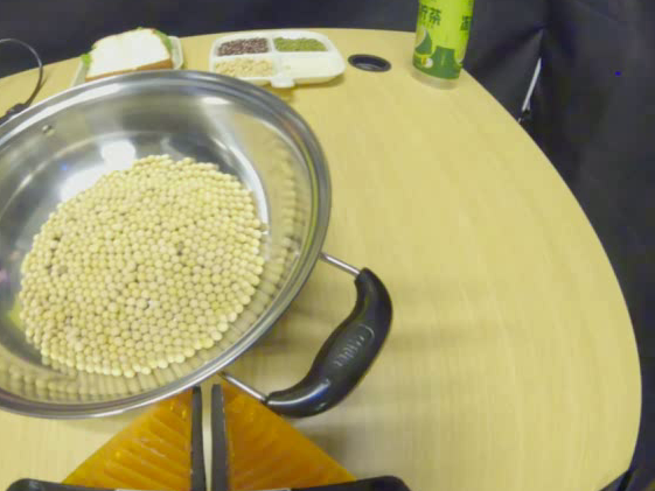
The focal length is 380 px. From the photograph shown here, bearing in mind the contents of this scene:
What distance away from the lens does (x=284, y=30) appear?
487 millimetres

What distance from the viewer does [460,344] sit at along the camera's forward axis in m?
0.224

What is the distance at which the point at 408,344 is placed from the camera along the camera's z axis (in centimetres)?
22.1

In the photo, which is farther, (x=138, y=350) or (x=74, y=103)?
(x=74, y=103)

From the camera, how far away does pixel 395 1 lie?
61.7cm

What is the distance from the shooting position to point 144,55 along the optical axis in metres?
0.383

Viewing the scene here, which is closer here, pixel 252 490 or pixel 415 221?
pixel 252 490

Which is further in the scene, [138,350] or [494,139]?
[494,139]

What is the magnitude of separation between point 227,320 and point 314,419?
0.080 meters

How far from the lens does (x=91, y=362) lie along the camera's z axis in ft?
0.531

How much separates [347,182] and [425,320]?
5.38 inches

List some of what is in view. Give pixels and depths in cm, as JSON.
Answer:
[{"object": "pale wooden table", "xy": [501, 282], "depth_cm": 25.4}, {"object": "green bottle", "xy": [444, 14], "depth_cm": 32.8}, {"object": "divided snack tray", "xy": [277, 57], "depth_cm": 41.4}]

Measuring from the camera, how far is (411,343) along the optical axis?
8.71 inches

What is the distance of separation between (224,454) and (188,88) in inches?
9.44

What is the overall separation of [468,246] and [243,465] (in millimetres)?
233

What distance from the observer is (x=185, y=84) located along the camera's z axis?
0.723ft

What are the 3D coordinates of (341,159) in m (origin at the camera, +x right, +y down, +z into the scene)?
(0.015, -0.083, 0.318)

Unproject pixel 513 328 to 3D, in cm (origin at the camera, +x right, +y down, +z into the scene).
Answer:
(13.4, 6.1, 23.4)
